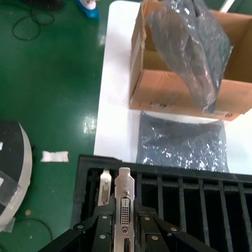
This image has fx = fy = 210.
**Question:** Estimate the distance from the camera to the card already slotted at (105, 191). (in centimetres) Round it.
**Answer:** 33 centimetres.

**Question:** In this picture, how far from the camera is the held bag at (190, 52) (centimetres)? Round it.
**Answer:** 28 centimetres.

**Question:** Does pixel (49, 197) or the box at (180, 92) sit farther from the camera?
**Answer:** Pixel (49, 197).

**Question:** how far between the box at (180, 92) and pixel (233, 99)
(in centimetres) Round it.
**Answer:** 13 centimetres.

**Question:** From where this photo was taken, how far away is the flat bag at (180, 142) (centimetres)? Round it.
**Answer:** 53 centimetres.

**Question:** depth from camera for pixel (133, 103)
(in centimetres) Round it.
**Answer:** 55 centimetres.

**Question:** Compared to pixel (215, 53), how much farther from the lens is pixel (165, 77) (centimetres)? Round it.
**Answer:** 9 centimetres.

